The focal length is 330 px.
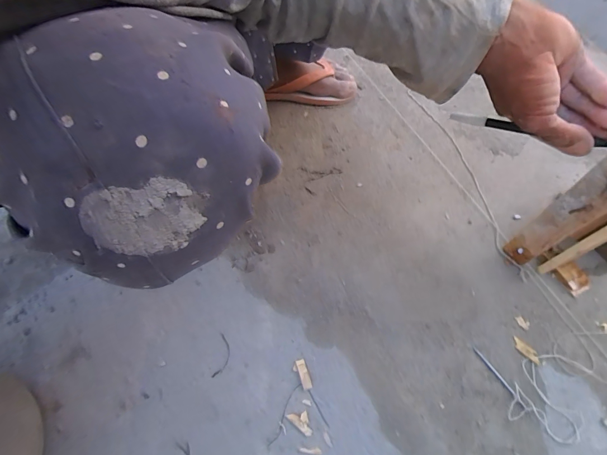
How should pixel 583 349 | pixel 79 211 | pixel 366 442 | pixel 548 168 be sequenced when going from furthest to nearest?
pixel 548 168, pixel 583 349, pixel 366 442, pixel 79 211

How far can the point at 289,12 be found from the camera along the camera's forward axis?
0.262 m

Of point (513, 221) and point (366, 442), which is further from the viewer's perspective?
point (513, 221)

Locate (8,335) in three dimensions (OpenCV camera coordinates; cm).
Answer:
(-35.4, 12.9, 39.6)

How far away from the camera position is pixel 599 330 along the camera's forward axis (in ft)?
1.345

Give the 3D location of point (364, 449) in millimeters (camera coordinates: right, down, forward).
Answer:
(64, 231, 343)

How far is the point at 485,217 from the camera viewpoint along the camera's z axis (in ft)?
1.586

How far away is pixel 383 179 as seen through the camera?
0.521 m

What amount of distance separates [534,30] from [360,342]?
1.132 ft

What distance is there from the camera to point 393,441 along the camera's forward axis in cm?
34.7

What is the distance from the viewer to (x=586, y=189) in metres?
0.325

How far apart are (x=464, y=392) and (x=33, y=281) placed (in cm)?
55.5

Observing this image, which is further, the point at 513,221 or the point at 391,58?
the point at 513,221

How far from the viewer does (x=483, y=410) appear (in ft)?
1.193

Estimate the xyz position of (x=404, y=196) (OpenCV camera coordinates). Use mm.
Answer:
(156, -48, 505)

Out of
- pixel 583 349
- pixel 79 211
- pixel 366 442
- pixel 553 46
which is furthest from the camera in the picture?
pixel 583 349

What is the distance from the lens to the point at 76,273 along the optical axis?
1.463 ft

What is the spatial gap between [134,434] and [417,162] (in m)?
0.525

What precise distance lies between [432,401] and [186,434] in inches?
10.59

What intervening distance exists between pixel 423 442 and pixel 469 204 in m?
0.325

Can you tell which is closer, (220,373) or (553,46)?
(553,46)

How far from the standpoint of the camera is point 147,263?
0.134m

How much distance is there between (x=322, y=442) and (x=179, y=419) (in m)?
0.155
